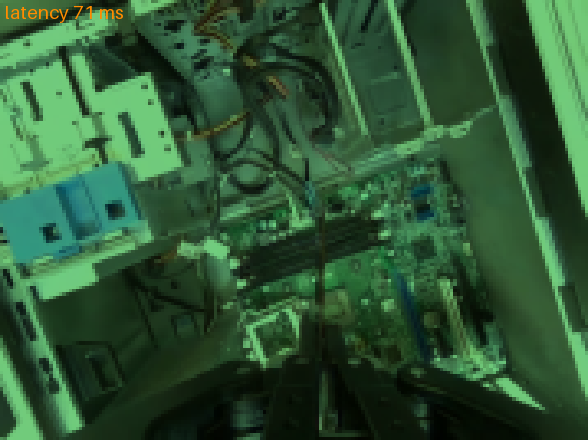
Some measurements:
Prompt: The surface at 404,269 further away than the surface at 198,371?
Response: yep

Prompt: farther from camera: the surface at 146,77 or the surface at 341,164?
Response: When the surface at 146,77 and the surface at 341,164 are compared by camera distance, the farther is the surface at 341,164.

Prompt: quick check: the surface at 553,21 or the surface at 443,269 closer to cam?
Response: Between the surface at 553,21 and the surface at 443,269, the one more in the foreground is the surface at 553,21.

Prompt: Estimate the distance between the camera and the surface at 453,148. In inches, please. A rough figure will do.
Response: The surface at 453,148 lies at roughly 13 inches from the camera.

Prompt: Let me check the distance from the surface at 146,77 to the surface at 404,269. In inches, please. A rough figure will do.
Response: The vector from the surface at 146,77 to the surface at 404,269 has a length of 11 inches.

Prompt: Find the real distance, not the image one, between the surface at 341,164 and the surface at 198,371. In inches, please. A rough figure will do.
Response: The vector from the surface at 341,164 to the surface at 198,371 has a length of 9 inches.

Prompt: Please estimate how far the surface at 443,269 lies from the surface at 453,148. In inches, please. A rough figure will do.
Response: Straight-line distance, the surface at 443,269 to the surface at 453,148: 5 inches.

